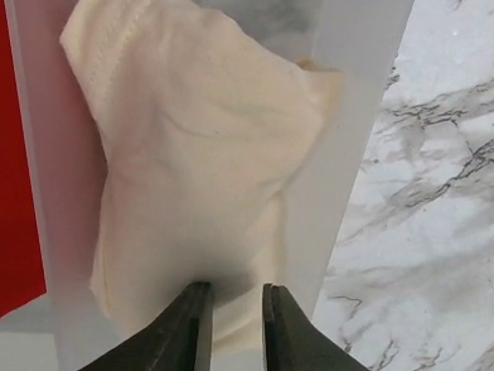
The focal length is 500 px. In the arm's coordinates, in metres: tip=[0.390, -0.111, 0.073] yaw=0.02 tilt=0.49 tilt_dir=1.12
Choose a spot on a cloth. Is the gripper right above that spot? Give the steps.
Cloth: at (209, 120)
Where the gripper would land: (234, 287)
Offset right in the picture ≈ -0.006 m
Offset up in the picture ≈ 0.053 m
Picture right, in the arm's axes = (cos(yaw), sin(yaw)) = (cos(0.02), sin(0.02)) = (1.000, 0.020)
Picture up, in the arm's axes = (-sin(yaw), cos(yaw)) = (-0.020, 1.000)
Move = offset right × picture right + offset up × picture up = -0.006 × (1.000, 0.020) + 0.053 × (-0.020, 1.000) = (-0.007, 0.053) m
Target = tip + move = (0.390, -0.111) + (-0.007, 0.053) = (0.383, -0.058) m
Distance to move = √((-0.007)² + 0.053²) = 0.053 m
Lined up (within 0.02 m)? 0.053 ≥ 0.02, so no
